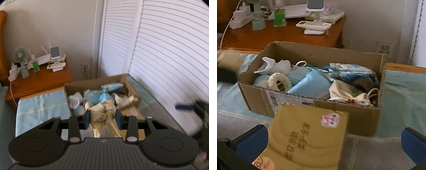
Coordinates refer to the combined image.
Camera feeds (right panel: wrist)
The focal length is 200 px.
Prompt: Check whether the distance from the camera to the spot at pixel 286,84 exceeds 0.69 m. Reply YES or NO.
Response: NO.

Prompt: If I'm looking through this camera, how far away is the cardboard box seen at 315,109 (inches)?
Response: The camera is 10.6 in from the cardboard box seen at 315,109.

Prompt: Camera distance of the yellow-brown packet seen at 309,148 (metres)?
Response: 0.220 m.

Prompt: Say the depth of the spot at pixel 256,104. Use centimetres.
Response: I'd estimate 33.5 cm.

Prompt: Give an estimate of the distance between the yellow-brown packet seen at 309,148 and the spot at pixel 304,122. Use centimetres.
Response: Approximately 4.0 cm.

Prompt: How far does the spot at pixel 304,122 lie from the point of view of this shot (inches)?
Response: The depth is 9.9 in.

